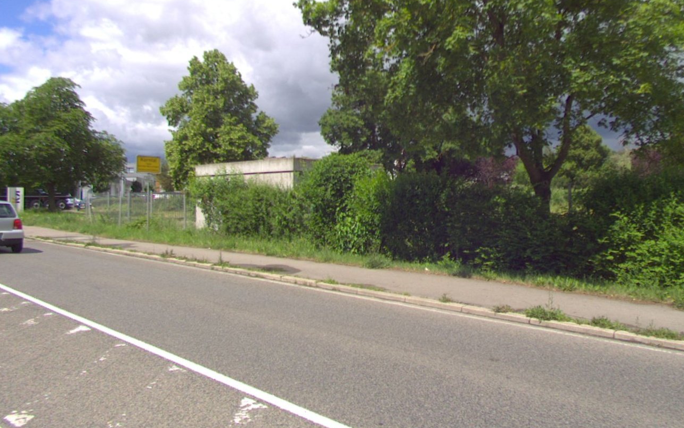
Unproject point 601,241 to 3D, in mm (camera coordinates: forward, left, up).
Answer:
(9655, -4804, -497)

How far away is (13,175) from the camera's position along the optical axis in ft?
130

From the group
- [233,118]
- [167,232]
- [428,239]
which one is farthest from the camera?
[233,118]

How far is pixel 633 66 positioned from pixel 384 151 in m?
30.0

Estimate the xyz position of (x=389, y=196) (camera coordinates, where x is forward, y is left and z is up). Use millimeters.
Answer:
(13322, -1205, 432)

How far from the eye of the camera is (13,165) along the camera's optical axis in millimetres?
39622

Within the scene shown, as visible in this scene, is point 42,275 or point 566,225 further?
point 42,275

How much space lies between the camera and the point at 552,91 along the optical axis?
8.30 metres

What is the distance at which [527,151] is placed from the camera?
11.2m

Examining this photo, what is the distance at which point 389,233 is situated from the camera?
1334cm

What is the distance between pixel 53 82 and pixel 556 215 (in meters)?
42.1

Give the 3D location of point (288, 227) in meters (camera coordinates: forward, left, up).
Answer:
(16.25, 1.60, -0.40)

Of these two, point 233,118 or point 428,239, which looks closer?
point 428,239

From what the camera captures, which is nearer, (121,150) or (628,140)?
(628,140)

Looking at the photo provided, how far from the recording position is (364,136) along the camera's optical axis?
37.5m

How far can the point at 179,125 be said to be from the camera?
128 ft

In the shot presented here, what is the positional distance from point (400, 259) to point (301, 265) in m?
2.63

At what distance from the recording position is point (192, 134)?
3616cm

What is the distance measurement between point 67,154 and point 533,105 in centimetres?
3904

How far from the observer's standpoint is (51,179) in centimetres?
4064

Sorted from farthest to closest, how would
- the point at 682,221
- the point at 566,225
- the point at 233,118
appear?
the point at 233,118, the point at 566,225, the point at 682,221

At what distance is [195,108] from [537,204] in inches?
1199

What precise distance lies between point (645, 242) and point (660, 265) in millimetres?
465
